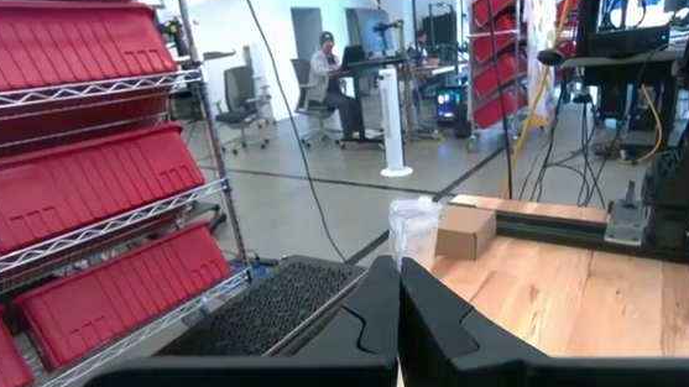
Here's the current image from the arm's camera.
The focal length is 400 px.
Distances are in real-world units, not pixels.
**Question:** How far is the spot at x=625, y=256 to the spot at x=259, y=103?
**Answer:** 5474 millimeters

**Question:** Find the real distance, not the image one, between the spot at x=353, y=141 and the spot at x=90, y=37.
**Answer:** 4191 millimeters

**Question:** Where along the depth axis is the spot at x=249, y=348, counting from the camera?
**Answer:** 739 millimeters

**Question:** i need the depth for the spot at x=353, y=141
**Answer:** 5142 millimeters

**Question:** Estimate the camera's range to the spot at x=327, y=252.
**Answer:** 2400 millimeters

**Question:** Depth estimate for the spot at x=625, y=256, please.
**Answer:** 596 millimeters

**Question:** From this vantage point, how far off is the spot at x=90, y=37?
**Answer:** 1027 millimeters

**Question:** Need the closer of the spot at x=259, y=103 and the spot at x=588, y=328 to the camera.
**Answer:** The spot at x=588, y=328

